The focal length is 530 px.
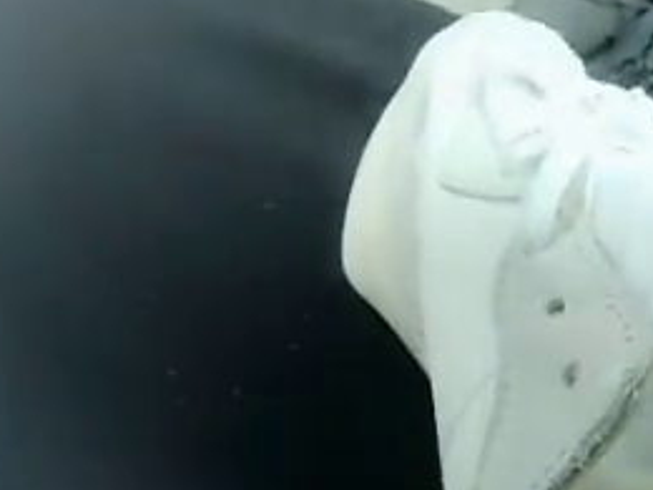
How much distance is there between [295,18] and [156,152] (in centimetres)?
11.2

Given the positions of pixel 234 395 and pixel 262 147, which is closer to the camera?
pixel 234 395

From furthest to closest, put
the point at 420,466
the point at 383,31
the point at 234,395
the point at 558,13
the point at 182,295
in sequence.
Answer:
the point at 558,13 → the point at 383,31 → the point at 182,295 → the point at 234,395 → the point at 420,466

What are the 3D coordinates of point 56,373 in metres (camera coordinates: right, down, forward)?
(-0.151, 0.060, 0.258)

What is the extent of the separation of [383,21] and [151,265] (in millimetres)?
183

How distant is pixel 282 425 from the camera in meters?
0.222

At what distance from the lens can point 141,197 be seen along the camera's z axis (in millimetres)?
281

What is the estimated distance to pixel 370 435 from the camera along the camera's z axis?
21.3cm

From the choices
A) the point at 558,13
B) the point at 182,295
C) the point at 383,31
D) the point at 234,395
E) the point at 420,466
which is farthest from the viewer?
the point at 558,13

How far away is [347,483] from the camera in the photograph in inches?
8.20

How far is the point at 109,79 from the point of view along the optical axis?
32.4 centimetres

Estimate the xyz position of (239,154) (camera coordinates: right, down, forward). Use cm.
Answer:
(-4.7, -4.7, 27.6)

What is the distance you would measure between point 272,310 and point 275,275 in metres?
0.016

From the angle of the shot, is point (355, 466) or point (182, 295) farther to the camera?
point (182, 295)

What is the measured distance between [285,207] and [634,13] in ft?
2.834

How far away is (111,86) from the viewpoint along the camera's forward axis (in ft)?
1.051

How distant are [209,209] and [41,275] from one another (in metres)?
0.115

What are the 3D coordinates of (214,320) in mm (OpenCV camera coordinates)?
(-54, 33, 246)

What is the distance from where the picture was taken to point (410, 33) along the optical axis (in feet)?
0.934

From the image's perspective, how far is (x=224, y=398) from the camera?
9.15 inches

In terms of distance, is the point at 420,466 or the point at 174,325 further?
the point at 174,325

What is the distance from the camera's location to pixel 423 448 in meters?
0.207

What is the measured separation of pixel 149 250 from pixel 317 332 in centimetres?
10.3
